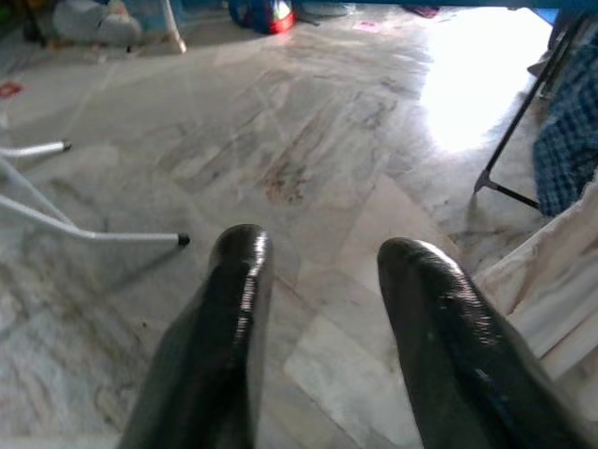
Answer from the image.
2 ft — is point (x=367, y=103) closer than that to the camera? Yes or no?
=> No.
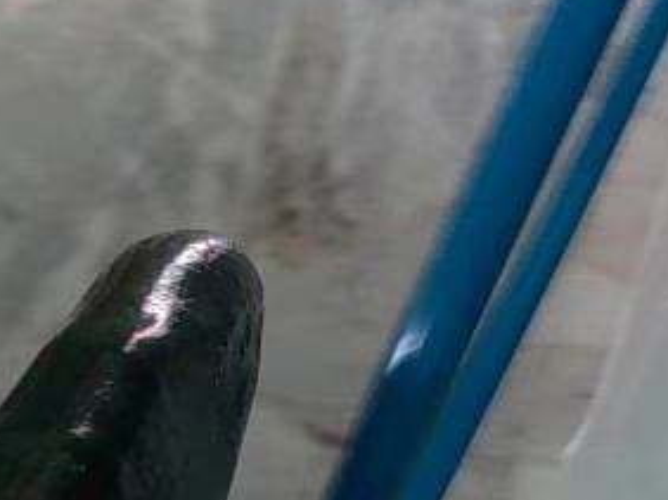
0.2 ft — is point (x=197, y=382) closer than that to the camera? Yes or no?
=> No.
